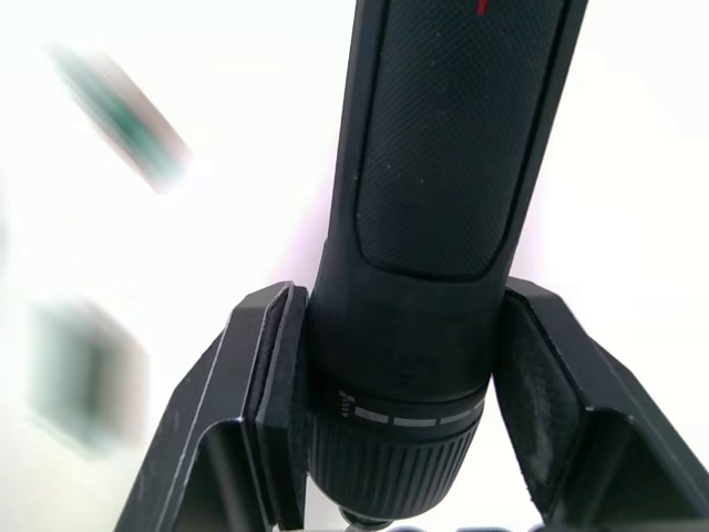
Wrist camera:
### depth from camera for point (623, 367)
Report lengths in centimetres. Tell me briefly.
Point (623, 367) lies at roughly 6.4 cm from the camera.

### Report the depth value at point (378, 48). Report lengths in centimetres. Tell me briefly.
Point (378, 48) lies at roughly 6.3 cm from the camera.

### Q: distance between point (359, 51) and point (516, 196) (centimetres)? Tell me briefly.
Point (359, 51) and point (516, 196) are 3.3 cm apart.

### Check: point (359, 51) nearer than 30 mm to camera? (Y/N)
N

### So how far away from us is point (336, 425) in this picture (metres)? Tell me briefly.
From where the picture was taken, point (336, 425) is about 0.085 m away.

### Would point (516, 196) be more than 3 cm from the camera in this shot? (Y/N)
Y

